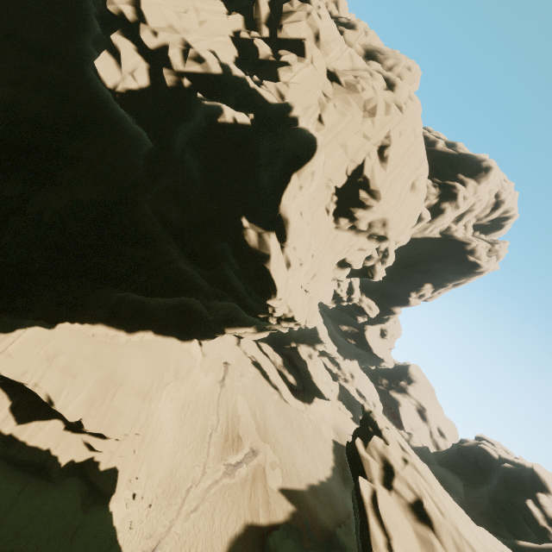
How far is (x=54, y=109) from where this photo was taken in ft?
41.3

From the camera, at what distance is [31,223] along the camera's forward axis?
474 inches

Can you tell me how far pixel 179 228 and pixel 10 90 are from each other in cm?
963

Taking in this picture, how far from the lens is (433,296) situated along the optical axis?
54469mm

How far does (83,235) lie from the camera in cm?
1214

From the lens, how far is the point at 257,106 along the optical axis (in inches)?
479

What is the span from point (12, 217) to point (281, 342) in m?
39.6

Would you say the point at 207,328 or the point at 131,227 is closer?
the point at 131,227

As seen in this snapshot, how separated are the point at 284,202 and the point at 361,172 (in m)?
12.1

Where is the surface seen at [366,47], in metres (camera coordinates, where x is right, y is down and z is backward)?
(9.54, -23.92, -28.94)

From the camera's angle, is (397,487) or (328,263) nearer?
(397,487)

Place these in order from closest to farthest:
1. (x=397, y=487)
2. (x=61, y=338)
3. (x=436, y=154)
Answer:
1. (x=397, y=487)
2. (x=61, y=338)
3. (x=436, y=154)

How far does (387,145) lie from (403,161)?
256 cm

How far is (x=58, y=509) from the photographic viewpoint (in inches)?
612

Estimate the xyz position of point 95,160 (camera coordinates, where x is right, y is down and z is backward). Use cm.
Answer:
(-831, -529, -1269)

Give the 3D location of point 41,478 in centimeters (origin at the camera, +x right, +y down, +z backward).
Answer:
(-1324, 1143, -1560)

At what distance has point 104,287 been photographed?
15.5 m

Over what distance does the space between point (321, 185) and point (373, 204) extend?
493cm

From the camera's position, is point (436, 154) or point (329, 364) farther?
point (329, 364)

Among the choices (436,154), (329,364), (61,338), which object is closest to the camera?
(61,338)

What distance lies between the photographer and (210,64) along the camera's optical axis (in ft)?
40.1

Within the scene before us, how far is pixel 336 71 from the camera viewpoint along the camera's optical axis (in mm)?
18812

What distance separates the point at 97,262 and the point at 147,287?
335cm
